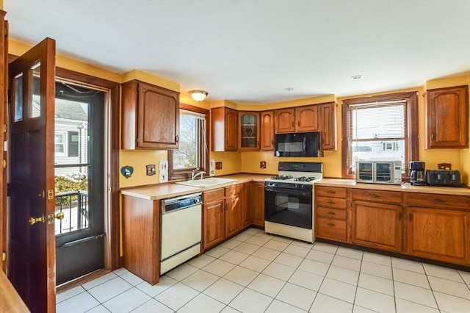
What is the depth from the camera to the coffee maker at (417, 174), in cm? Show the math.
Opposite edges: (417, 161), (417, 185)
Real size across the view ≈ 32.1 cm
Apparent size = 185 − 161 = 24 px
Focal length ≈ 220 px
Depth = focal length × real size / apparent size = 220 × 32.1 / 24 = 294.2 cm
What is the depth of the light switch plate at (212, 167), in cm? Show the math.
Opposite edges: (212, 159), (212, 176)
Real size across the view ≈ 30.9 cm
Apparent size = 176 − 159 = 17 px
Depth = focal length × real size / apparent size = 220 × 30.9 / 17 = 399.9 cm
